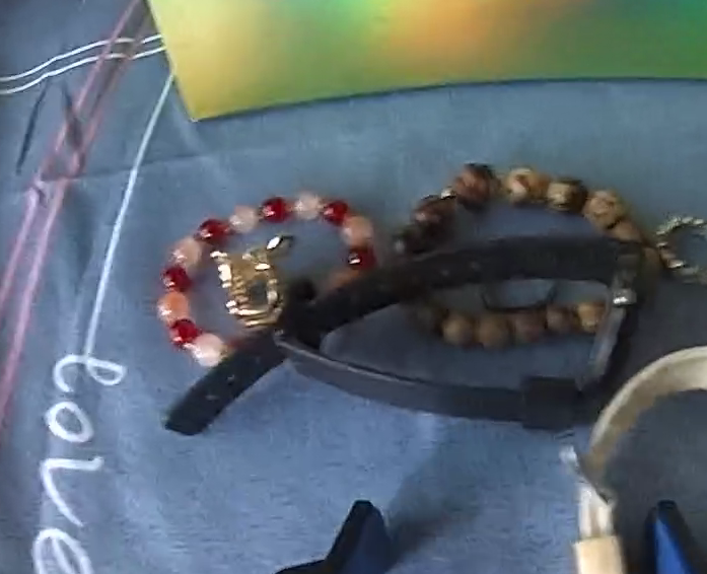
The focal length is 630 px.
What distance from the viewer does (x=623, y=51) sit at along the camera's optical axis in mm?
188

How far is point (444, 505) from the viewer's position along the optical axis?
12.6cm

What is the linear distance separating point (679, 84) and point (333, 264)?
14.0cm

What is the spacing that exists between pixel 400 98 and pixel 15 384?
15.3 cm

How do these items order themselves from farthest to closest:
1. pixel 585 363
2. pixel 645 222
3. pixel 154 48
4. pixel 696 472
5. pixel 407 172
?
pixel 154 48
pixel 407 172
pixel 645 222
pixel 585 363
pixel 696 472

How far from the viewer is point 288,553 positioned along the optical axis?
0.13 m

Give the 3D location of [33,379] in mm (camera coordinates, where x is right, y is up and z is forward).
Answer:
(-96, -24, 166)

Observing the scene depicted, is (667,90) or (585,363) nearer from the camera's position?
(585,363)

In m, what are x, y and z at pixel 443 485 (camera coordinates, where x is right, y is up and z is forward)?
(0.019, -0.043, 0.129)

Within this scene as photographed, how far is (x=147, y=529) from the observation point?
13.5cm

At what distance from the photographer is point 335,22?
0.19 m

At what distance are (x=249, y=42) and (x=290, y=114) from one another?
32 millimetres

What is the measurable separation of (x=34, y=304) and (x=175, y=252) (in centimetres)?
5.3

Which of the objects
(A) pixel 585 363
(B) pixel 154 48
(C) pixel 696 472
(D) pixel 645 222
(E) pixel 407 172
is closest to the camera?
(C) pixel 696 472

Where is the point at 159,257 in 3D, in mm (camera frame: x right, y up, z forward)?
(-60, 10, 184)

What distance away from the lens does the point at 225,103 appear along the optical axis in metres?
0.21

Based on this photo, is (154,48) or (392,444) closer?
(392,444)

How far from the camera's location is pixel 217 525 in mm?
132

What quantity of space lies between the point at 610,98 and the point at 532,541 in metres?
0.15

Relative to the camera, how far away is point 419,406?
0.13 meters

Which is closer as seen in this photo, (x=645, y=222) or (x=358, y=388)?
(x=358, y=388)

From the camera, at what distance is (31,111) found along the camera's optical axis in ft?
0.85

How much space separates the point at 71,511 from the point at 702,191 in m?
0.20
